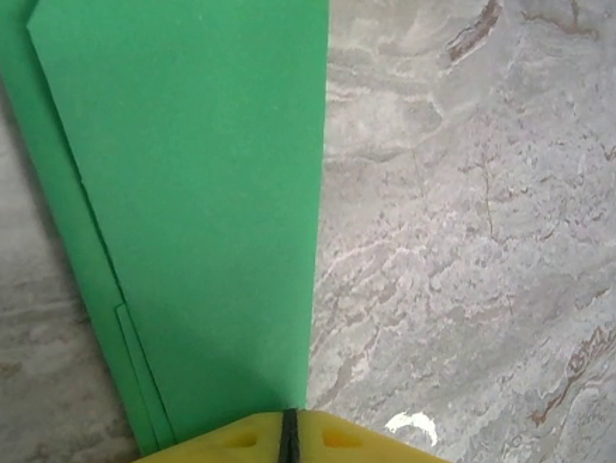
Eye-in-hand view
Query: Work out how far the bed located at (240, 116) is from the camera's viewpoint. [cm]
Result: no bed in this image
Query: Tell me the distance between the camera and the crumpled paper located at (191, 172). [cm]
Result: crumpled paper not found
Query: Length of the straight line joining the spot at (44, 123) and the paper located at (204, 149) (cm)?
Result: approximately 2.1 cm
